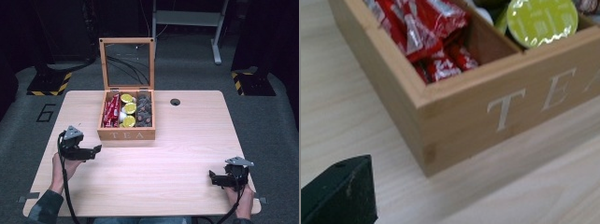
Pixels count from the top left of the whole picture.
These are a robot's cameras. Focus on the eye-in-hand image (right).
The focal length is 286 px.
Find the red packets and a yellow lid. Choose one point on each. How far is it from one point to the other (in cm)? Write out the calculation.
Red packets: pixel (423, 26), depth ≈ 18.2 cm
Yellow lid: pixel (541, 18), depth ≈ 20.9 cm
Difference in the image plane ≈ 8.4 cm
Depth difference = 20.9 - 18.2 = 2.7 cm
Total distance = √(difference in the image plane² + depth difference²) = √(8.4² + 2.7²) = 8.8 cm
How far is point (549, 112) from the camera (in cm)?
23.7
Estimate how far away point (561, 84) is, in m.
0.214
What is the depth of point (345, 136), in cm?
23.1
